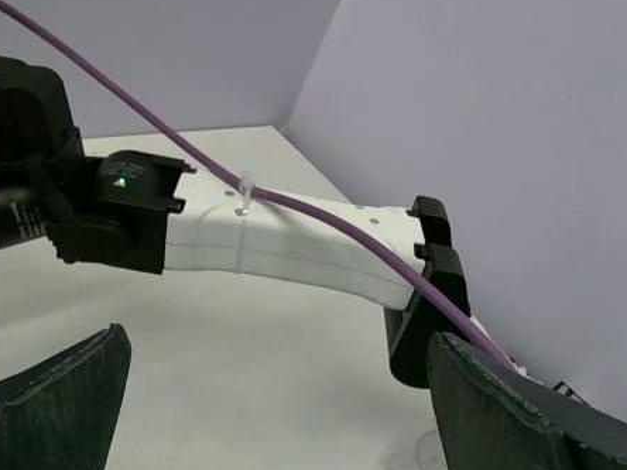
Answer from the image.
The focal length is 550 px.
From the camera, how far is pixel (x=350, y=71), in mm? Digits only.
1036
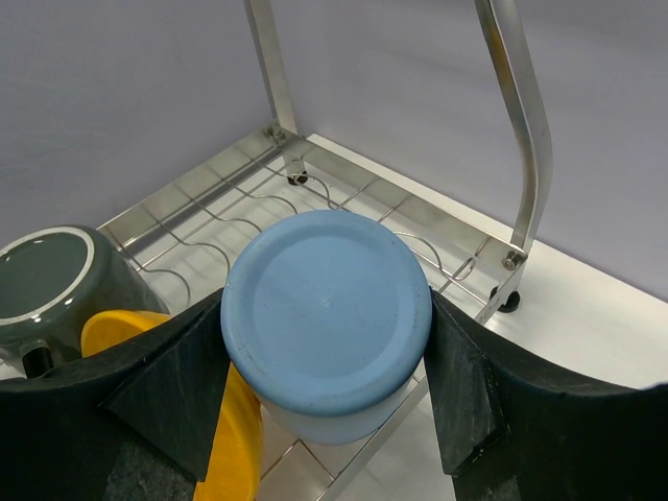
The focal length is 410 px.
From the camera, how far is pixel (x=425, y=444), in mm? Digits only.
279
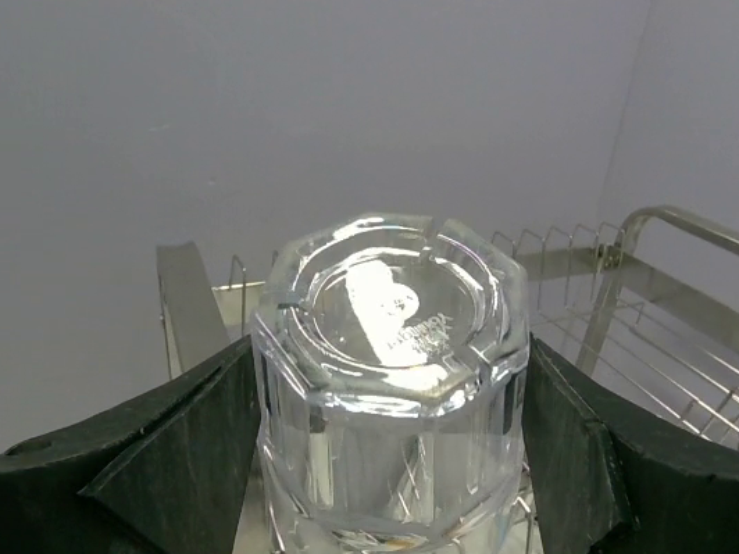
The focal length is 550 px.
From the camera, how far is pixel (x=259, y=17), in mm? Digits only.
375
